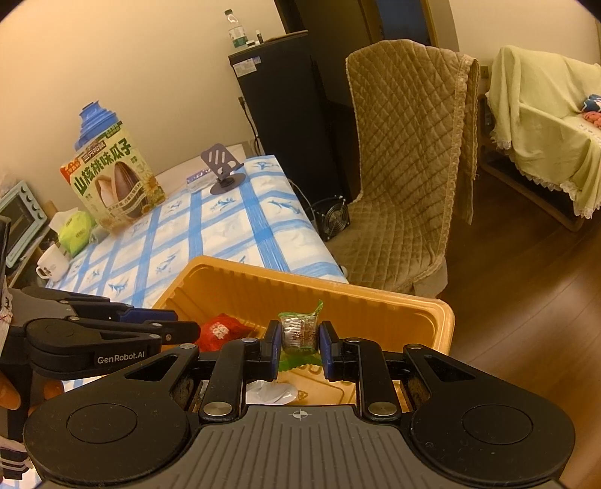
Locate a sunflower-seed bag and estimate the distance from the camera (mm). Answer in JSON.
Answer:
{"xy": [112, 181], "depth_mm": 563}

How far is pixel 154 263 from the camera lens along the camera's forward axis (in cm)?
46.4

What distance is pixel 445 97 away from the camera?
1.480ft

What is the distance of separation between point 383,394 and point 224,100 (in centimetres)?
134.4

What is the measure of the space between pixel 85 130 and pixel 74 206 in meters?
0.939

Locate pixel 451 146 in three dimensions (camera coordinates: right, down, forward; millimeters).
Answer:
(326, -244, 506)

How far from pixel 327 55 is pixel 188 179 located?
301.2cm

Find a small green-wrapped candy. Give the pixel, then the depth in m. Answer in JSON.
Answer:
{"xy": [299, 330], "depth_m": 0.134}

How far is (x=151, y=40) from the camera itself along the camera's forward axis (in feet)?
2.692

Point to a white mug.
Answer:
(51, 262)

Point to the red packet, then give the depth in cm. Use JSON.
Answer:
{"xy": [222, 330], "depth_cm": 27.5}

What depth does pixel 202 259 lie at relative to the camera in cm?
30.5

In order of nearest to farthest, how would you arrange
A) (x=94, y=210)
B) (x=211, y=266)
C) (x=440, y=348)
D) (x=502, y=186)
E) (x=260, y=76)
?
(x=440, y=348) → (x=211, y=266) → (x=94, y=210) → (x=260, y=76) → (x=502, y=186)

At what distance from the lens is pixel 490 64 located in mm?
1148

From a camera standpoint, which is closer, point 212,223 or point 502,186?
point 212,223

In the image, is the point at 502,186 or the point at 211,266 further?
the point at 502,186

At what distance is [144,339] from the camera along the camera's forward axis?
5.80 inches

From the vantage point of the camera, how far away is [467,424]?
46 millimetres

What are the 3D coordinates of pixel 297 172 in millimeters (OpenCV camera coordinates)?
(-8, -350, 1085)

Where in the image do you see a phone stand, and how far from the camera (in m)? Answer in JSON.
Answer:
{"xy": [223, 169], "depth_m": 0.561}

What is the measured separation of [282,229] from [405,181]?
18.94 inches

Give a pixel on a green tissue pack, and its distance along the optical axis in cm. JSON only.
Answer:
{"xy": [76, 233], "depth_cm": 66.0}

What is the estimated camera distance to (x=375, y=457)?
0.137 ft
